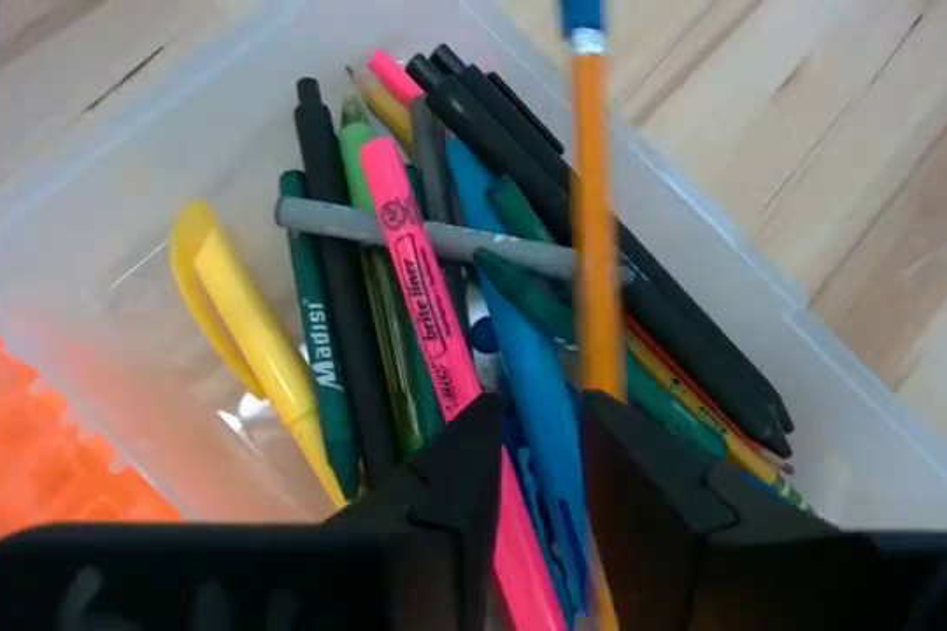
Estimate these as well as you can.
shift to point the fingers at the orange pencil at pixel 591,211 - right by 12 mm, up by 35 mm
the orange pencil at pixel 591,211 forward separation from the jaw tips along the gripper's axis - 31 mm
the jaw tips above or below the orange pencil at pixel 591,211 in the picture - below
